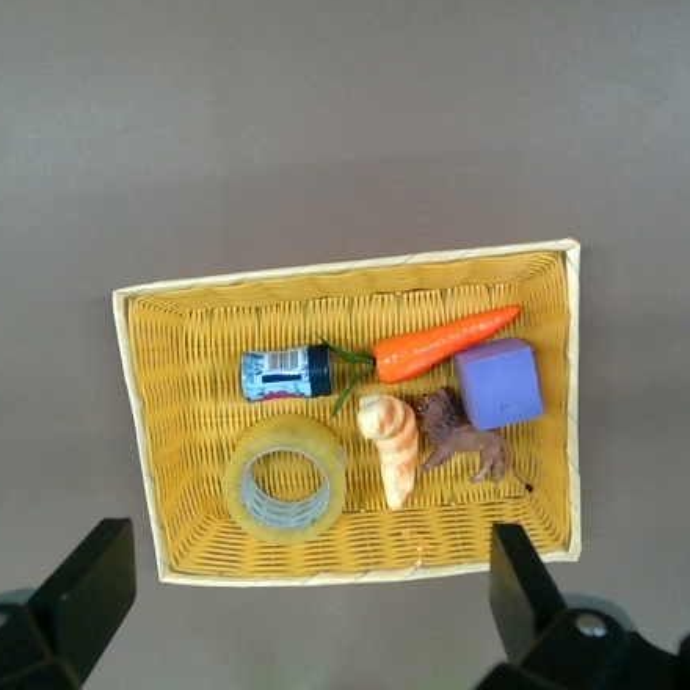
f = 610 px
Estimate depth: the yellow basket at (185, 330). In centimeters, please. Say it as you would aloud.
Answer:
Fifty-six centimetres.
Estimate depth: the toy carrot at (402, 356). In centimeters, please. Say it as you would aloud.
Answer:
Fifty-four centimetres.
Estimate depth: the tape at (279, 521). In centimeters, please. Say it as you would aloud.
Answer:
Fifty-six centimetres.
Not the length, the width: how wide is the yellow basket at (185, 330)? In centimeters, please. Say it as you would aloud.
Answer:
Thirty-eight centimetres.
how wide the tape at (279, 521) is? In centimeters, please. Say it as you would aloud.
Answer:
Eleven centimetres.
